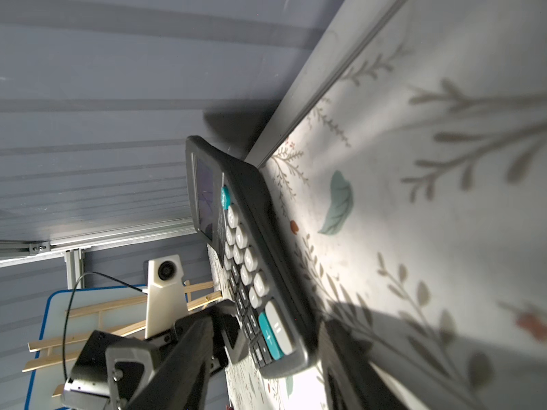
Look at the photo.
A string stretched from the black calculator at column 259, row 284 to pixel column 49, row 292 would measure 812 mm.
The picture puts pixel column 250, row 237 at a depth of 115 mm.
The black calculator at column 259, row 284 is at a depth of 110 mm.
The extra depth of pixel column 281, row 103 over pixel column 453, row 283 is 85 mm.
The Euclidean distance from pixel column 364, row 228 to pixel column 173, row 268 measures 264 mm.
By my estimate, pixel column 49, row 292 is 618 mm from the camera.
